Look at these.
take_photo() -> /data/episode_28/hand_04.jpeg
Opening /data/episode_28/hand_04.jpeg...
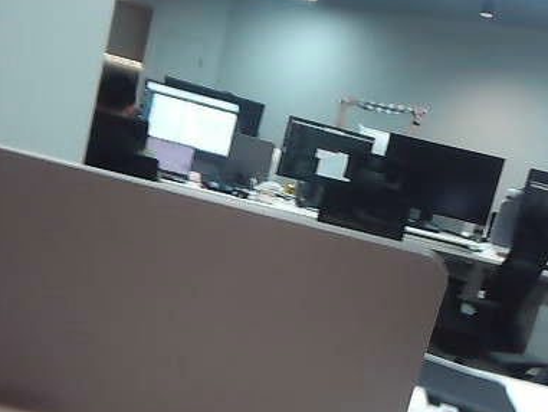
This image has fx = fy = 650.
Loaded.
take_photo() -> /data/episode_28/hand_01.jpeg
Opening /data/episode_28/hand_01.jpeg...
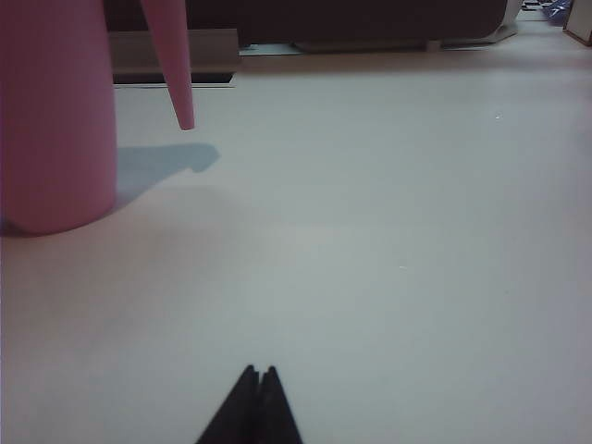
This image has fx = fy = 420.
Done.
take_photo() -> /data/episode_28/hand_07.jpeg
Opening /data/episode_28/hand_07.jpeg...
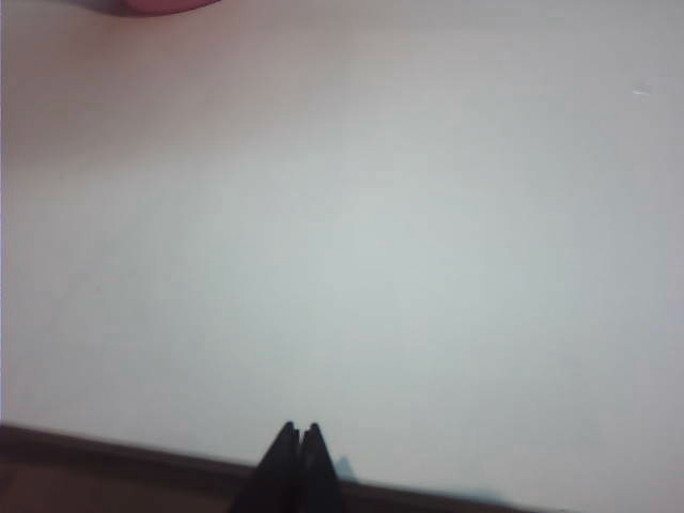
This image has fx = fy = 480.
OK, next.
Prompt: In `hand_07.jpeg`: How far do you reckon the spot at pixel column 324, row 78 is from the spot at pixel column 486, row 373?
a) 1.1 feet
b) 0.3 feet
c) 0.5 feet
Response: c) 0.5 feet

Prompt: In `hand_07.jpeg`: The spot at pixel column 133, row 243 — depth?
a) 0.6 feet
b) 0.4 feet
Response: a) 0.6 feet

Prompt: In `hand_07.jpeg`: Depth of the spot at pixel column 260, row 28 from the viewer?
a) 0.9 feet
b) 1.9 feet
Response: a) 0.9 feet

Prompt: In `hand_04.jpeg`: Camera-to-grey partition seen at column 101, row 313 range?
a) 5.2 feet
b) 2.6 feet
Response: b) 2.6 feet

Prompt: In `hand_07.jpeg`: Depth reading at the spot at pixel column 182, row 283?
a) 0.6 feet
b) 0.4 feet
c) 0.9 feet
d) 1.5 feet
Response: a) 0.6 feet

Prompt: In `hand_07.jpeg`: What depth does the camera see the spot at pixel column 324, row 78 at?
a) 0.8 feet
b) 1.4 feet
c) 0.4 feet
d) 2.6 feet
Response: a) 0.8 feet

